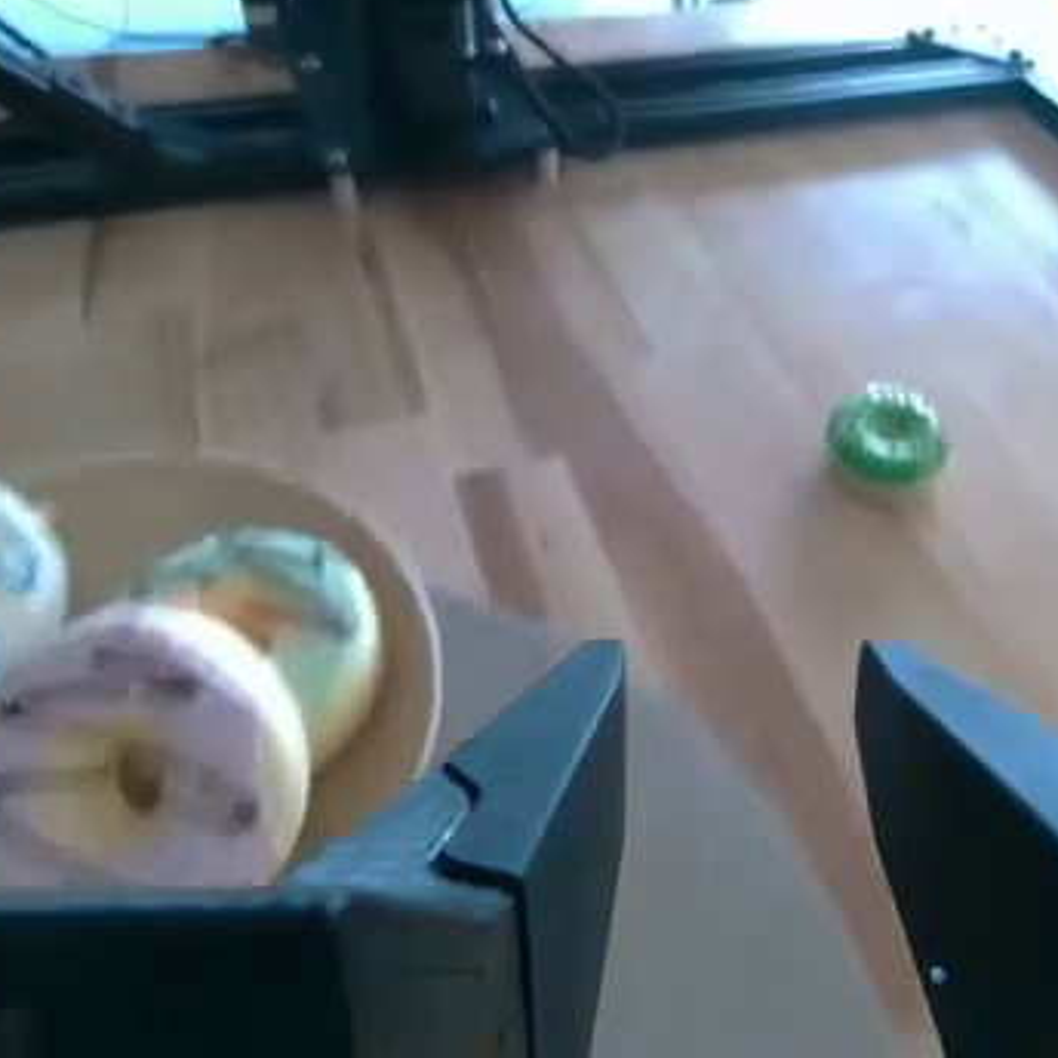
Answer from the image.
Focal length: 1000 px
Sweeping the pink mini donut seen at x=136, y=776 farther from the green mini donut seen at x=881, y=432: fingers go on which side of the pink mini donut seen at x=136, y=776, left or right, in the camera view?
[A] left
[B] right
B
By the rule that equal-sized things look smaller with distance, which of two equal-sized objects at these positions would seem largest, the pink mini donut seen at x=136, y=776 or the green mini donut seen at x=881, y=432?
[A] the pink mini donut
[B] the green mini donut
A
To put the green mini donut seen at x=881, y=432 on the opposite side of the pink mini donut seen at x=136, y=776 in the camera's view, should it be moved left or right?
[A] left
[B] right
A
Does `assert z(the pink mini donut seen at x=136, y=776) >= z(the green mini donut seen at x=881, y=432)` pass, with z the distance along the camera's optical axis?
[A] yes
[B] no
B
